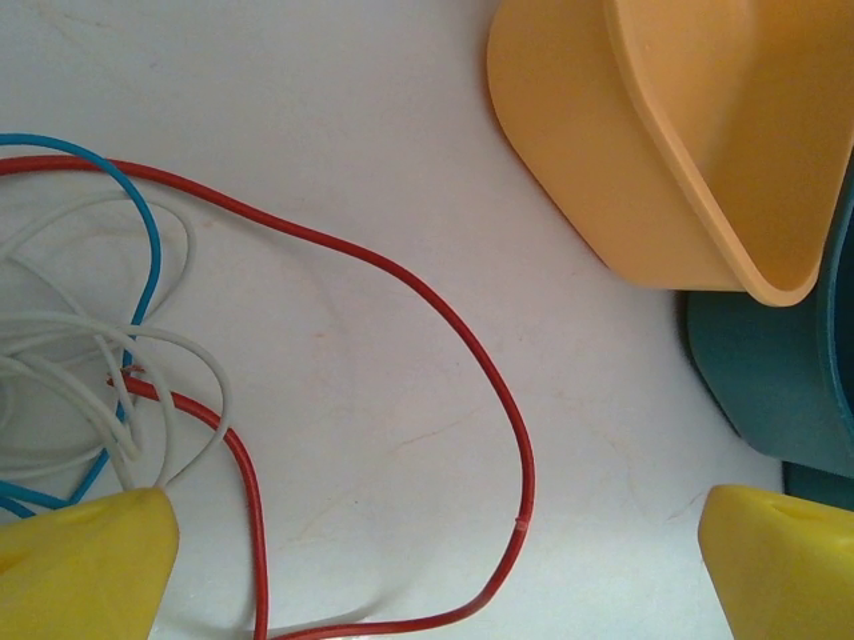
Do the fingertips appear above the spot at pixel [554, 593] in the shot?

Yes

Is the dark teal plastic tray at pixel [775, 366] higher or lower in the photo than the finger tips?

Higher

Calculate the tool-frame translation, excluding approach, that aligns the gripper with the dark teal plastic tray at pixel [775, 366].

5.8 in right, 1.7 in down

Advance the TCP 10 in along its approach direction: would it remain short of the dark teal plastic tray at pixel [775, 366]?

No

